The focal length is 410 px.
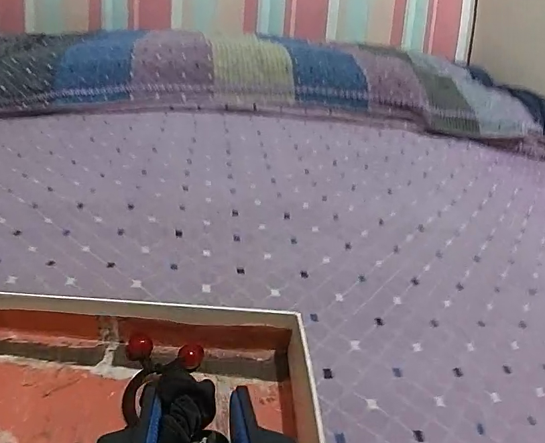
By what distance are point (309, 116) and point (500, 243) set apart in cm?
47.9

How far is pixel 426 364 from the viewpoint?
0.904 ft

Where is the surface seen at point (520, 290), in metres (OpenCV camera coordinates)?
(0.270, 0.059, 0.384)

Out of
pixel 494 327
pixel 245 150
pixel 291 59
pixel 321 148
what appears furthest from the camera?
pixel 291 59

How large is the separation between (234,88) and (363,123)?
0.277 m

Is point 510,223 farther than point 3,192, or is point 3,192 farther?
point 510,223

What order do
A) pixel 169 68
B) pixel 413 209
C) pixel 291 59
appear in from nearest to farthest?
pixel 413 209 → pixel 169 68 → pixel 291 59

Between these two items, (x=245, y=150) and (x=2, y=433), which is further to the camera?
(x=245, y=150)

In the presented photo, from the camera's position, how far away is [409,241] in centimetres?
42.8

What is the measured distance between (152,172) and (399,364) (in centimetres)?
36.5

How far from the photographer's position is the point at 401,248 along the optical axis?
41.4 cm

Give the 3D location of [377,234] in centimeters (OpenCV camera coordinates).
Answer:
(11.2, 1.1, 43.1)

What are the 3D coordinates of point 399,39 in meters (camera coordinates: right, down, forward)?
(0.497, -0.690, 1.405)

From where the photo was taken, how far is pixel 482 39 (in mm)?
1335

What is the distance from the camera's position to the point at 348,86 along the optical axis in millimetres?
858

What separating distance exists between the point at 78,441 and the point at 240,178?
1.228 ft

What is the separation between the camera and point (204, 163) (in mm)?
547

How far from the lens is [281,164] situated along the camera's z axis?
57.1 cm

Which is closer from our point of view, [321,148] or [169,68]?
[321,148]

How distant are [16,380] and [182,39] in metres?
0.819

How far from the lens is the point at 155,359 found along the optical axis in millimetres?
240

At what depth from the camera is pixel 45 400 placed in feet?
0.645

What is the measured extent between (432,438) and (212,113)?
69.3 cm
